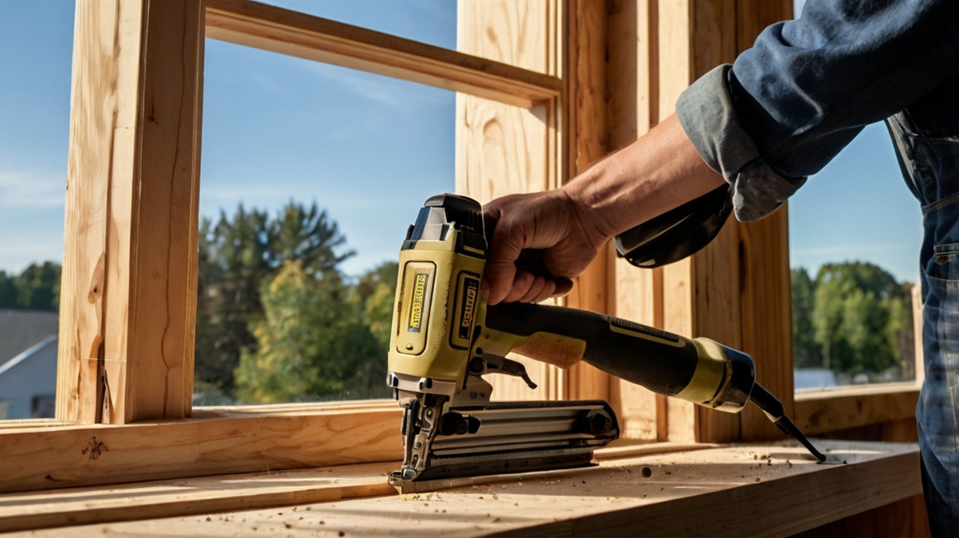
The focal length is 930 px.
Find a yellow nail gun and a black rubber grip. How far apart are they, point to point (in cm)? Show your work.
Yellow nail gun: pixel (483, 343), depth: about 82.5 cm
Black rubber grip: pixel (607, 343), depth: about 87.8 cm
Gap across the image: about 11.8 cm
Depth gap = 87.8 - 82.5 = 5.3 cm
Straight-line distance = sqrt(gap across the image^2 + depth gap^2) = sqrt(11.8^2 + 5.3^2) = 12.9 cm
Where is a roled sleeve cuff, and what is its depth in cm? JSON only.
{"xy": [731, 147], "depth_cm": 70.7}
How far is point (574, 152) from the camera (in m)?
1.114
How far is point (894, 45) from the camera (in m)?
0.655
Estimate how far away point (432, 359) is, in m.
0.783
